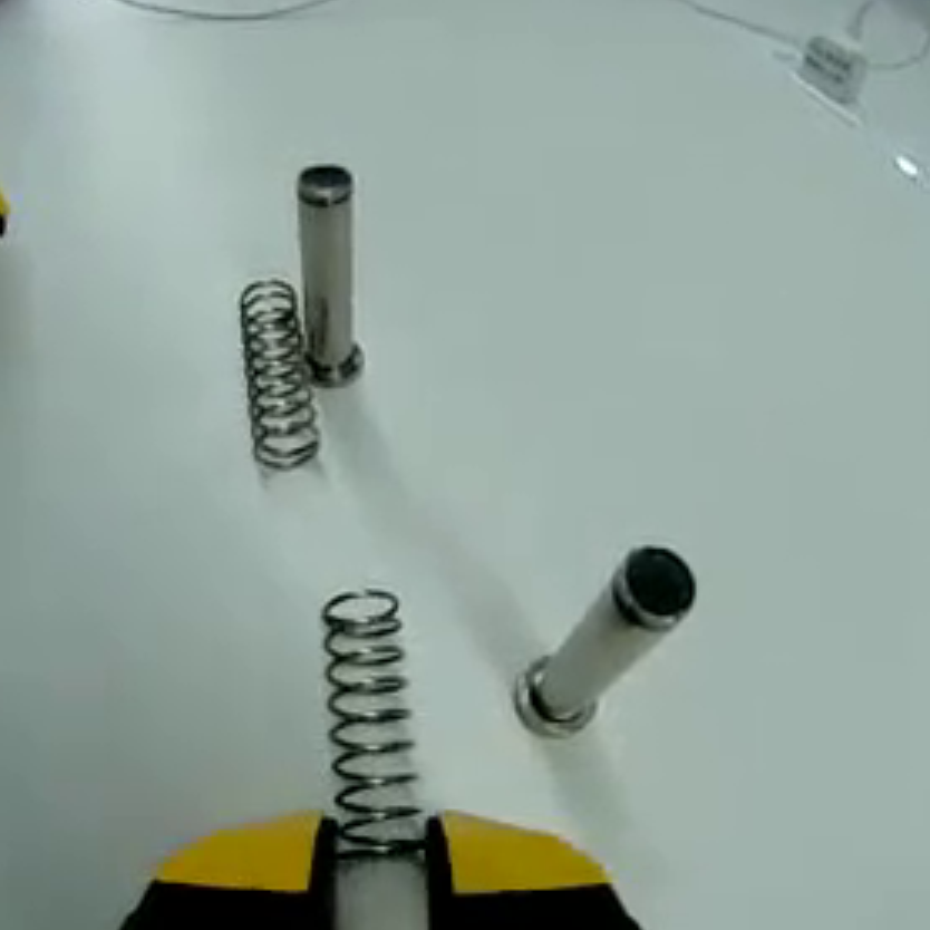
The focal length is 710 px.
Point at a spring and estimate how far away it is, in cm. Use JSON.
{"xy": [366, 714], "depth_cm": 13.6}
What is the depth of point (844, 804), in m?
0.125
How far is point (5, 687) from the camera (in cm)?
13.5
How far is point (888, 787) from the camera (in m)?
0.126
